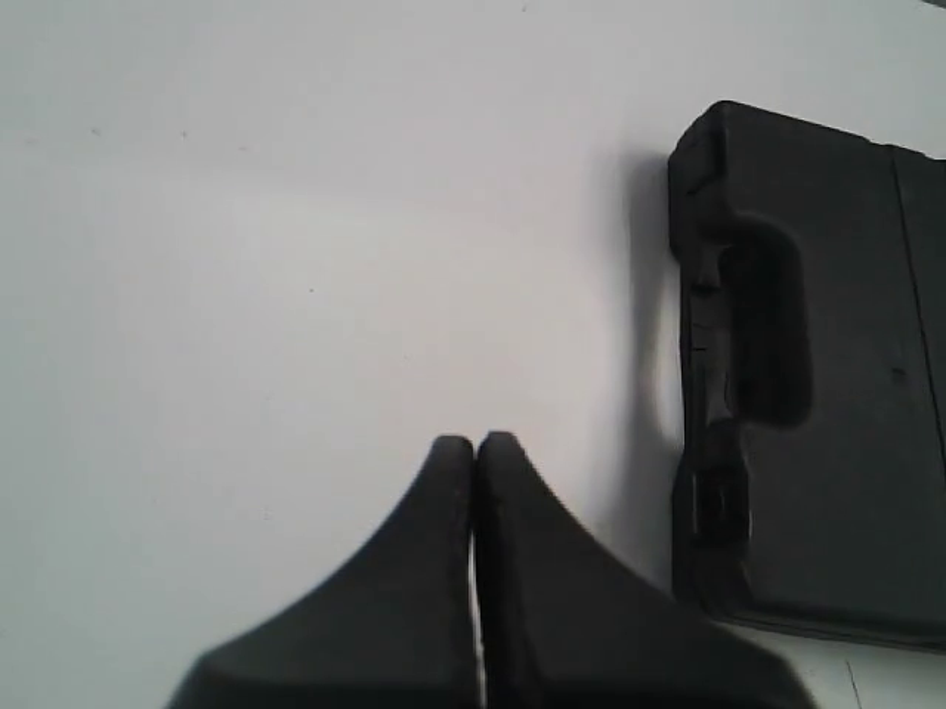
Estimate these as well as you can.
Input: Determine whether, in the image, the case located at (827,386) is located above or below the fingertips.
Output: Above
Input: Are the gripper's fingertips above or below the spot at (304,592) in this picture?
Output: Above
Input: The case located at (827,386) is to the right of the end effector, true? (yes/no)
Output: Yes
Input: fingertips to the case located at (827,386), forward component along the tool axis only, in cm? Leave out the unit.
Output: 21.4
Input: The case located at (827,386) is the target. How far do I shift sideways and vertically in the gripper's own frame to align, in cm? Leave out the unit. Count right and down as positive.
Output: (16.7, 7.9)
